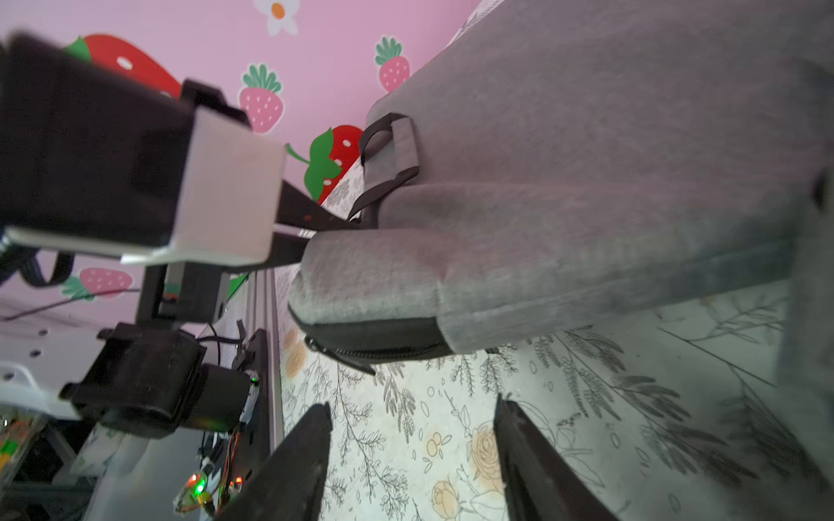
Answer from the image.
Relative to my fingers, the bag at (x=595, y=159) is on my right.
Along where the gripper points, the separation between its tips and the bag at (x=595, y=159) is 9.2 centimeters.
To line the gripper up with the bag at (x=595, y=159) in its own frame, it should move 9.2 centimeters to the right and 6.2 centimeters up.
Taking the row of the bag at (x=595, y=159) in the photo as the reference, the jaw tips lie below it.
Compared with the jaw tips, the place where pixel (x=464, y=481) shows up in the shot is lower.
